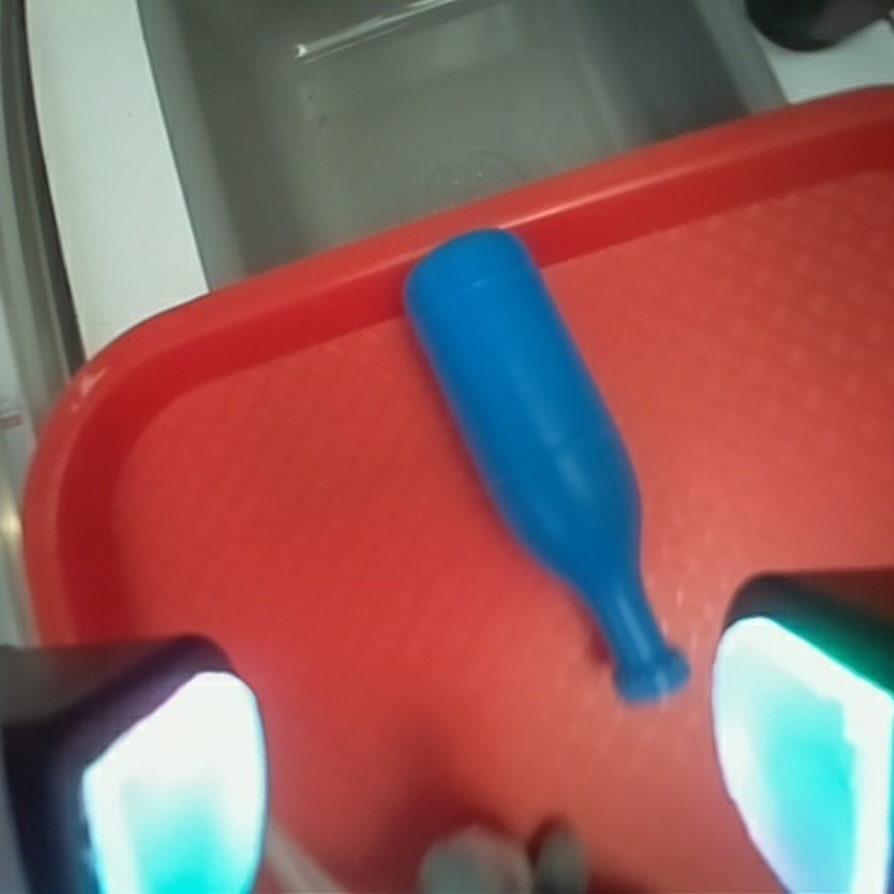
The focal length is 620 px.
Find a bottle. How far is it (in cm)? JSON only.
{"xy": [537, 436], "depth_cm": 13.5}
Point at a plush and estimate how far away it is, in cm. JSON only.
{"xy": [490, 861], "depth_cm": 10.5}
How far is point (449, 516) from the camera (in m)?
0.160
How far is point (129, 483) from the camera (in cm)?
16.7
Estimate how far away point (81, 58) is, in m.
0.190
